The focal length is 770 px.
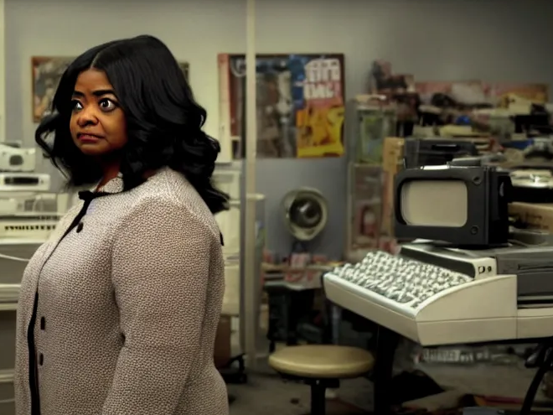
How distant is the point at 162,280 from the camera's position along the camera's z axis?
3.99 ft

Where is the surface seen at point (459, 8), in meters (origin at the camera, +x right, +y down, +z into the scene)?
(0.75, -0.82, 3.14)

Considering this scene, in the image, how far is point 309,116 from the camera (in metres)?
3.17

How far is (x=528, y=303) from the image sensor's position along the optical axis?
219 centimetres

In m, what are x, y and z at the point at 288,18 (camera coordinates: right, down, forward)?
(0.05, -0.77, 3.12)

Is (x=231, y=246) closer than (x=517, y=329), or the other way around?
(x=517, y=329)

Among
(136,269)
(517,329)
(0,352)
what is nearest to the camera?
(136,269)

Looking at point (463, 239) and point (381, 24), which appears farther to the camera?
point (381, 24)

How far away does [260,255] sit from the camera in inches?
125

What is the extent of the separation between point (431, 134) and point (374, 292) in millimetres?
1065

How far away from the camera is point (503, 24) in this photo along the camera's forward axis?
3165mm

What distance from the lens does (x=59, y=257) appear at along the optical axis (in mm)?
1333

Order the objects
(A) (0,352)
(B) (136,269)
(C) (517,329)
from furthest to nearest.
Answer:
(A) (0,352)
(C) (517,329)
(B) (136,269)

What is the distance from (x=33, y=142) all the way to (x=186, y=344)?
2.06 meters

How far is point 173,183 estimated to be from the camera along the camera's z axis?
1.31 metres

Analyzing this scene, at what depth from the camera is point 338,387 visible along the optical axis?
299 cm

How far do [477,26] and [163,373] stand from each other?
241 cm

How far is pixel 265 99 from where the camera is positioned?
3.15 m

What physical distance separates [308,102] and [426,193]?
0.86 metres

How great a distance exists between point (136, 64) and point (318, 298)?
2.01 metres

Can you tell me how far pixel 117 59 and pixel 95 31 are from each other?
6.19ft

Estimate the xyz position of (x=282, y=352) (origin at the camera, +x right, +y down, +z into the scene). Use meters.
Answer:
(0.02, 0.52, 2.75)

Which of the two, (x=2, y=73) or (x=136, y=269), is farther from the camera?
(x=2, y=73)
